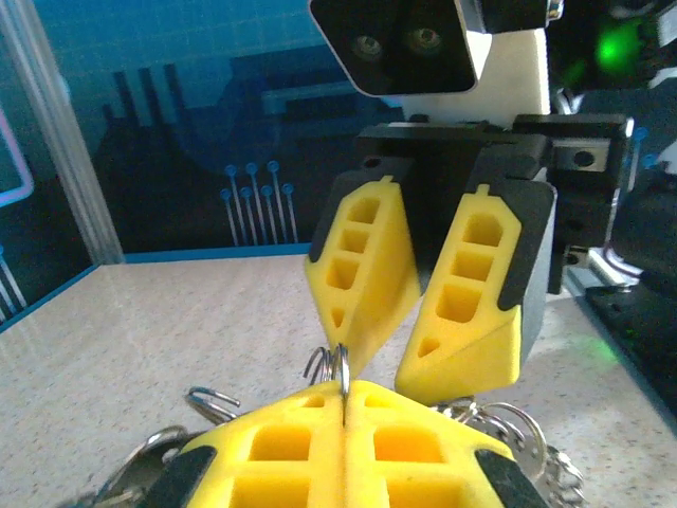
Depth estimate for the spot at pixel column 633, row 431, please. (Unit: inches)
11.3 inches.

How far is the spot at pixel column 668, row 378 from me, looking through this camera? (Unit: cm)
31.7 centimeters.

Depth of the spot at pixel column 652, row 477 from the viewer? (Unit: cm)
25.6 centimeters.

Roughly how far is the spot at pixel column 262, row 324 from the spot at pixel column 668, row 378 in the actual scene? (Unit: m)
0.378 meters.

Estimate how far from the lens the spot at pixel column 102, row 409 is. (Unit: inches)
14.8 inches.

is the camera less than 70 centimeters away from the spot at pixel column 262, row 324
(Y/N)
Y.

